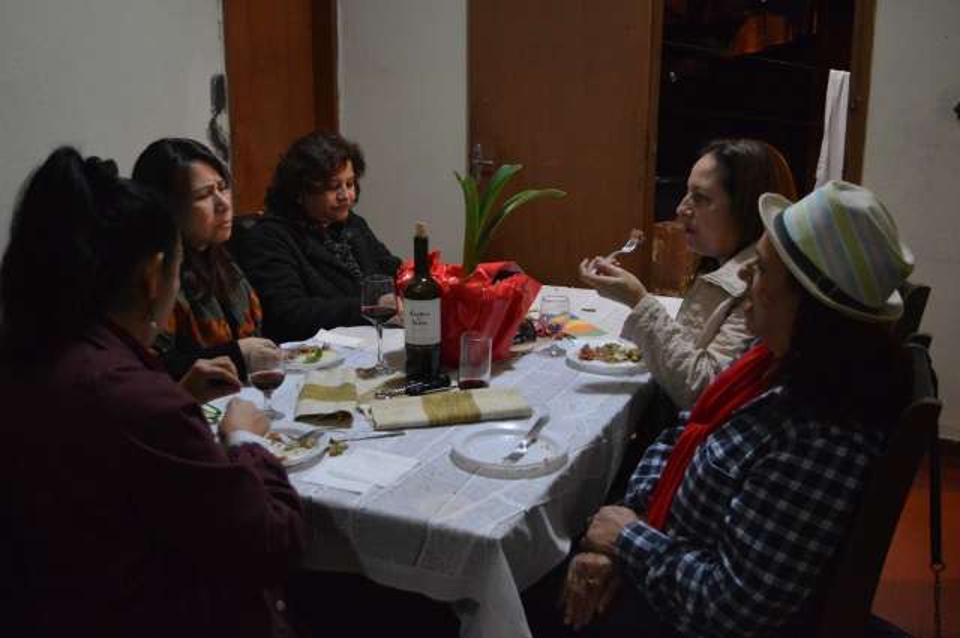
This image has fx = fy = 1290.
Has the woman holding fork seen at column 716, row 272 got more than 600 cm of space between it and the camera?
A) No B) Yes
A
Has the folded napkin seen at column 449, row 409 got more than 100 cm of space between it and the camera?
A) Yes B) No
A
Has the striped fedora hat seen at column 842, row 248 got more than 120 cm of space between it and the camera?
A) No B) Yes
B
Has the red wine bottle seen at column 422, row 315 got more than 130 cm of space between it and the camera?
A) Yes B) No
A
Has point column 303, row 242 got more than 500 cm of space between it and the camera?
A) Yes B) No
B
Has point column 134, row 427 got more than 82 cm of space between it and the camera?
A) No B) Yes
B
